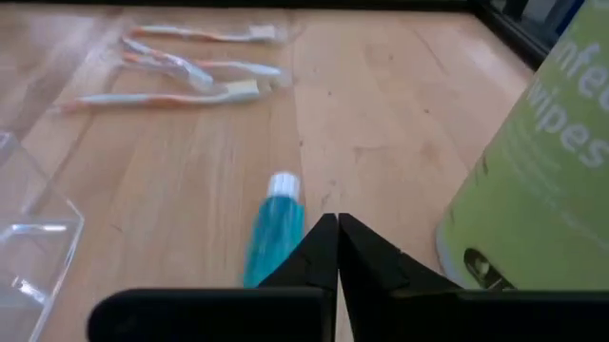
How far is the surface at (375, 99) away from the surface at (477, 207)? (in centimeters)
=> 17.9 centimeters or so.
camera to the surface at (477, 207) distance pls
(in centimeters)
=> Around 17.0 centimeters.
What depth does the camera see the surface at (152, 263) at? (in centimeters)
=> About 19.2 centimeters from the camera.
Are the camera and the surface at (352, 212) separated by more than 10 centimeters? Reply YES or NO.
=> YES
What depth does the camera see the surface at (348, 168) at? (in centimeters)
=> About 25.3 centimeters.
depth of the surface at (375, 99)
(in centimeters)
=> Its depth is about 32.0 centimeters.
